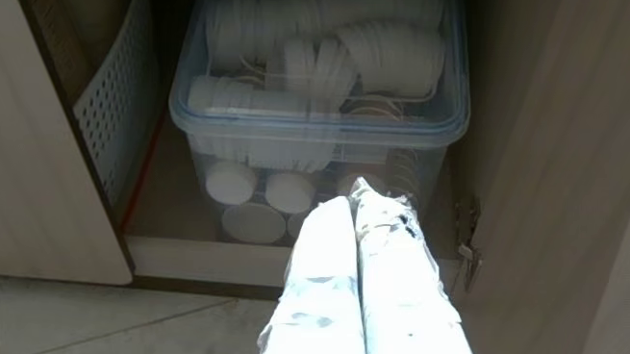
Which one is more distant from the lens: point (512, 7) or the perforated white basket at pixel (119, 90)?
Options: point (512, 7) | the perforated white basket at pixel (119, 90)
the perforated white basket at pixel (119, 90)
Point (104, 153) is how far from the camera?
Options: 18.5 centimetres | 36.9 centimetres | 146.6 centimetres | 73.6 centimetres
73.6 centimetres
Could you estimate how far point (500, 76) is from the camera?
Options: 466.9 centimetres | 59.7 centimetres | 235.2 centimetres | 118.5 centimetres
59.7 centimetres
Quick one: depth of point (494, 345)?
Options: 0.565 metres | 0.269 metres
0.565 metres
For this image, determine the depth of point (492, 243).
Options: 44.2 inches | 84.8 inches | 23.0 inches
23.0 inches
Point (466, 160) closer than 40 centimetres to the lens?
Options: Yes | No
No
